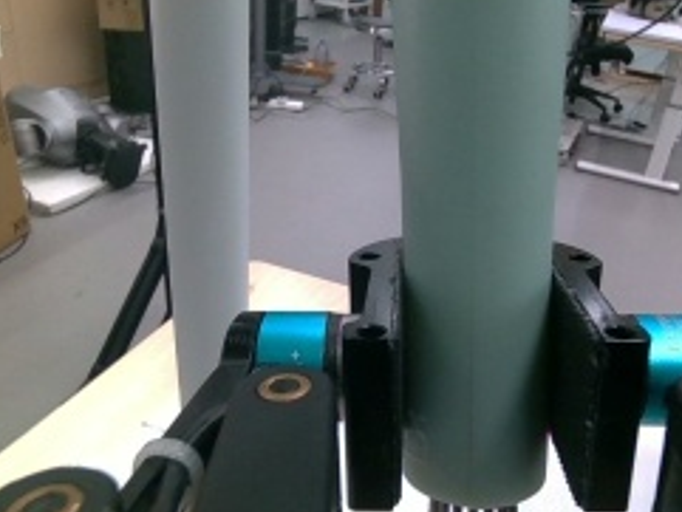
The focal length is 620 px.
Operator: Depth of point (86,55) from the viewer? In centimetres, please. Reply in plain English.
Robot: The distance between the lens and point (86,55) is 311.5 cm.
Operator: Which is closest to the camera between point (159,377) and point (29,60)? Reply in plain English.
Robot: Measured from the camera, the closer of point (159,377) and point (29,60) is point (159,377).
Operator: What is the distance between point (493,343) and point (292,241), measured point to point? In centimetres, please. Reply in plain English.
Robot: Point (493,343) and point (292,241) are 207.7 cm apart.
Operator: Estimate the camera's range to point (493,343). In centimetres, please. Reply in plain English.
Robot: Seen from the camera, point (493,343) lies at a depth of 7.5 cm.
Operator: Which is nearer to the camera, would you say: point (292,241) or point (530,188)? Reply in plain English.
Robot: Comparing point (292,241) and point (530,188), the smaller distance from the camera belongs to point (530,188).
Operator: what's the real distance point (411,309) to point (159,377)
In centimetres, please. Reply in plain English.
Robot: A string stretched from point (411,309) to point (159,377) would measure 54.5 cm.
